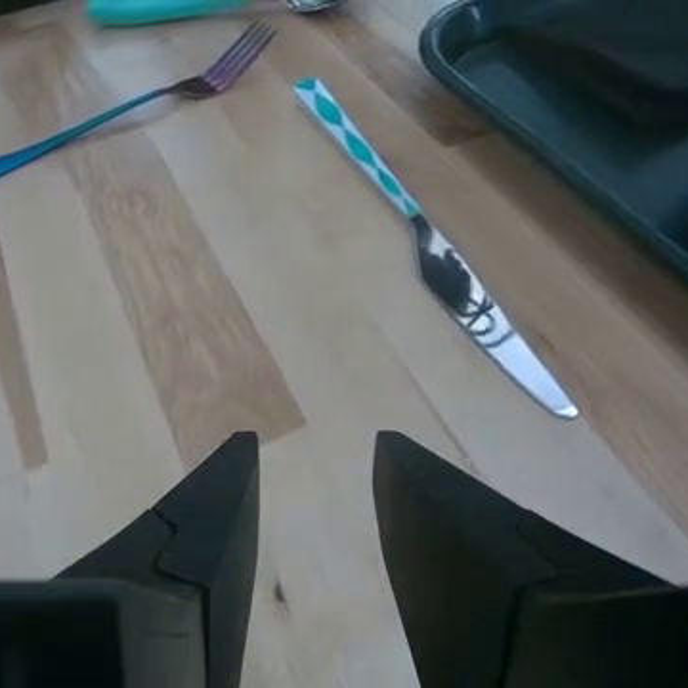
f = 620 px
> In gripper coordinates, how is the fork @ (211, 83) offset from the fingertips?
The gripper-frame move from the fingertips to the fork @ (211, 83) is 39 mm to the left, 74 mm up and 292 mm forward.
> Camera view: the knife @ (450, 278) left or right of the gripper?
To line up with the knife @ (450, 278), the gripper must shift right.
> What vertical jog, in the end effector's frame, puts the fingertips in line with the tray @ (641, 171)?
The vertical component of the tray @ (641, 171)'s offset from the gripper axis, in the wrist image, is 33 mm up.
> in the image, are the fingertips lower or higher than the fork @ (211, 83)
In the image, the fingertips appear lower than the fork @ (211, 83).
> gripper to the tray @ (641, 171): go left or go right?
Compared with the jaws, the tray @ (641, 171) is off to the right.
